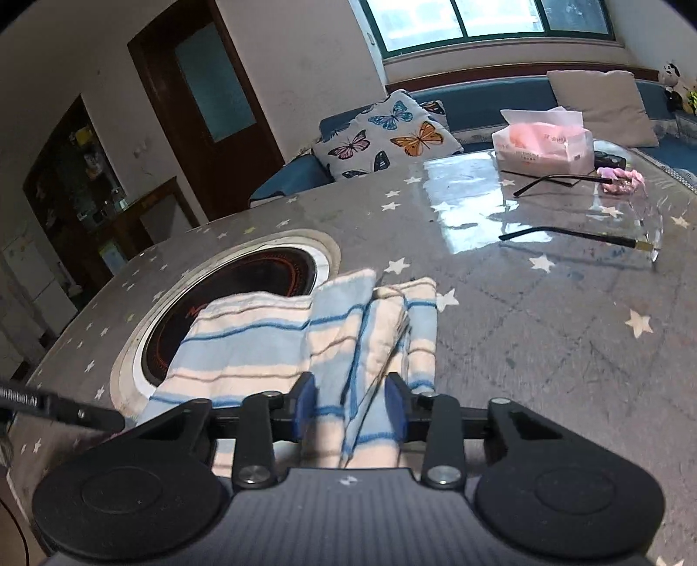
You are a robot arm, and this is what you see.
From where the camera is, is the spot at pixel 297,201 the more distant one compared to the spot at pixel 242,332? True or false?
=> True
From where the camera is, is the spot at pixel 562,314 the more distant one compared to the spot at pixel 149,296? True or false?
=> False
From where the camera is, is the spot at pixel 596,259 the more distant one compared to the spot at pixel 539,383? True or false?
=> True
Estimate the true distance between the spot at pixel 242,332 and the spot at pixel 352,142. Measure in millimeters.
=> 1448 mm
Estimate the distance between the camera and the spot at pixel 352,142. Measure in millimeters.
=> 1436 mm
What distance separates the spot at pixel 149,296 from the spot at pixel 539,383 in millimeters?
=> 544 mm
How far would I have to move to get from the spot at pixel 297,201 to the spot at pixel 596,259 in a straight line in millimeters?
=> 486 mm
